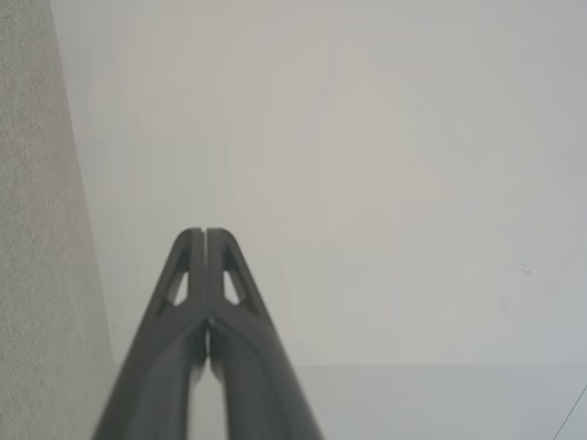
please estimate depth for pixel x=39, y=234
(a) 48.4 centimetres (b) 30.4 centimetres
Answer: b
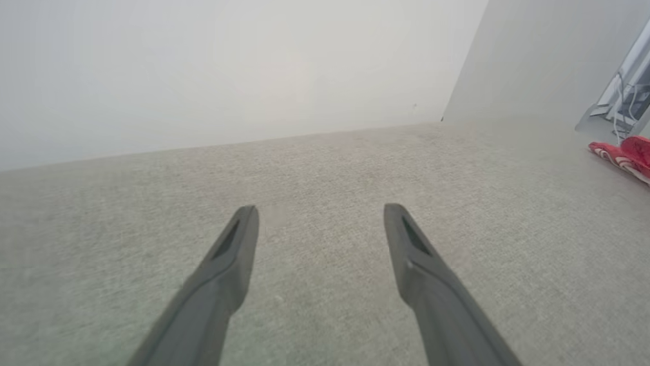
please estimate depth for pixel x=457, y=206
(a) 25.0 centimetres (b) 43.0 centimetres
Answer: a
